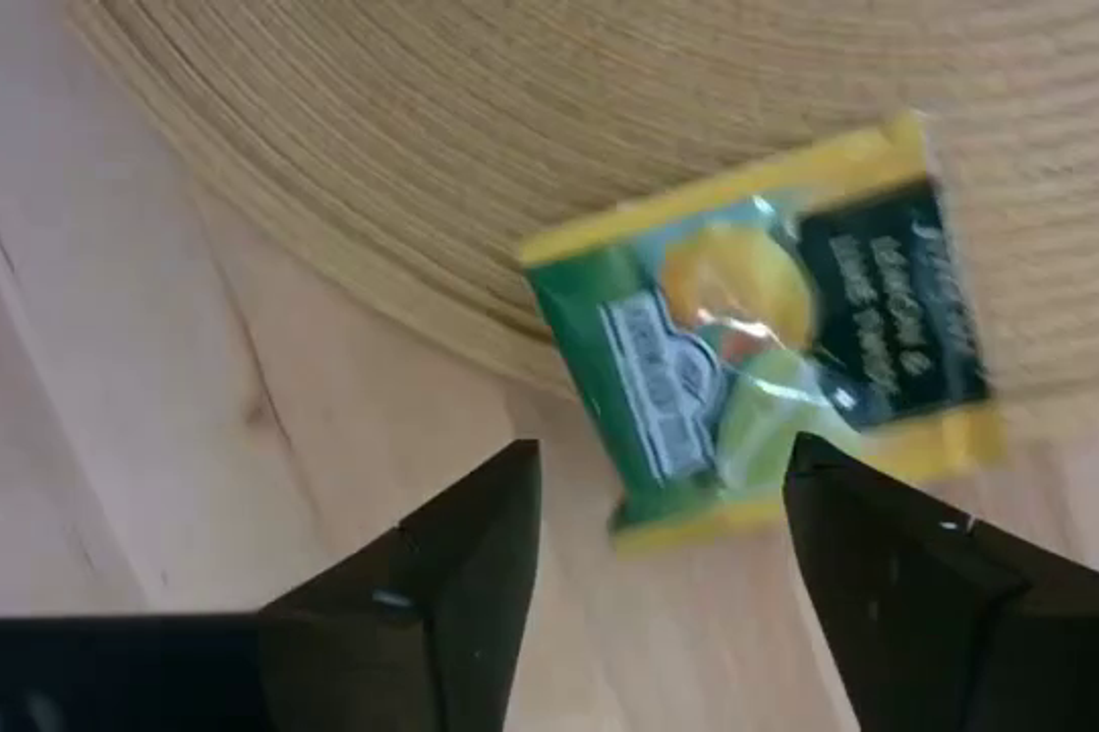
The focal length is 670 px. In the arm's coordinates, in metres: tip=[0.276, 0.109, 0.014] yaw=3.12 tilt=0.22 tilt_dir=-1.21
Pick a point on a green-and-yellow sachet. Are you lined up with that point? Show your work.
Green-and-yellow sachet: pixel (780, 377)
Spot straight below the gripper: (678, 443)
Error right in the image: about 0.020 m
Error up in the image: about 0.012 m
Image right, in the arm's axes = (cos(yaw), sin(yaw)) = (cos(3.12), sin(3.12)) = (-1.000, 0.022)
Image up, in the arm's axes = (-sin(yaw), cos(yaw)) = (-0.022, -1.000)
Move = error right * image right + error up * image up = 0.020 * (-1.000, 0.022) + 0.012 * (-0.022, -1.000) = (-0.020, -0.012) m
New position = tip + move = (0.276, 0.109) + (-0.020, -0.012) = (0.256, 0.097) m
Length of the move = sqrt((-0.020)^2 + (-0.012)^2) = 0.023 m
Lined up (within 0.02 m)? 0.023 >= 0.02, so no
